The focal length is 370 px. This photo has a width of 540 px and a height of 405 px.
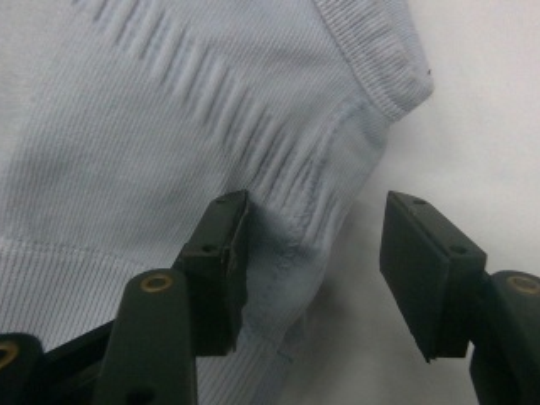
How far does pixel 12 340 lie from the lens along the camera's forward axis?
2.29 inches

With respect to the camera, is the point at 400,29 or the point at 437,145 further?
the point at 437,145

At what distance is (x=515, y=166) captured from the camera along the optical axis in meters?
0.141

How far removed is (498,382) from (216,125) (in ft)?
0.326

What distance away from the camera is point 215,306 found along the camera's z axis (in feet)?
0.249

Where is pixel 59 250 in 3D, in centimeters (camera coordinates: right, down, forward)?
(-6.7, 1.5, 11.8)

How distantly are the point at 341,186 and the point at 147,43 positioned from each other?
79mm

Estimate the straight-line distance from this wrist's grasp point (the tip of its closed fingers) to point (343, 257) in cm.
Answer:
3.0

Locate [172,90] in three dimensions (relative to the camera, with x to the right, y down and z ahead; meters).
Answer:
(-0.030, -0.035, 0.116)

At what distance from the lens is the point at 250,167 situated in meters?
0.128

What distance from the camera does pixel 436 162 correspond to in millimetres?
145

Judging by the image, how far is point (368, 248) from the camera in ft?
0.439

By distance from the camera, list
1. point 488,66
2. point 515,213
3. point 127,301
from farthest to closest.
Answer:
point 488,66 → point 515,213 → point 127,301

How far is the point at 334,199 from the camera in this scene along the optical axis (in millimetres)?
131

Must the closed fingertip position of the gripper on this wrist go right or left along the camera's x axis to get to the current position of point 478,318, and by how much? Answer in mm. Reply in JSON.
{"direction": "right", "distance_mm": 29}

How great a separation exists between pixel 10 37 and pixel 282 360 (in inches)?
5.24

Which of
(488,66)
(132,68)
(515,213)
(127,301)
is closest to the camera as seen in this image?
(127,301)

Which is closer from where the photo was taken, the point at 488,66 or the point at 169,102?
the point at 169,102

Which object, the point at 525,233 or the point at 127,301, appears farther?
the point at 525,233

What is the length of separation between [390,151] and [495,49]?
0.247 feet

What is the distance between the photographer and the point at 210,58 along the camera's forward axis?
116 mm

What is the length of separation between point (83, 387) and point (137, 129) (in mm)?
78

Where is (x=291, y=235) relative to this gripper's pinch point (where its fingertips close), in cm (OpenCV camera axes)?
(-0.4, 0.5, 1.7)

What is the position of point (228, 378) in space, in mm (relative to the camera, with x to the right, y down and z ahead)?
(-13, 54, 112)

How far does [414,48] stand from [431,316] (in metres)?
0.094

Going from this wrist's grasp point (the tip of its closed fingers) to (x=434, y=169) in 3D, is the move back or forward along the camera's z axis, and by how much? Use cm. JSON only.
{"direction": "forward", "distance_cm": 3.2}

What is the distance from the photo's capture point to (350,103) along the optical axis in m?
0.128
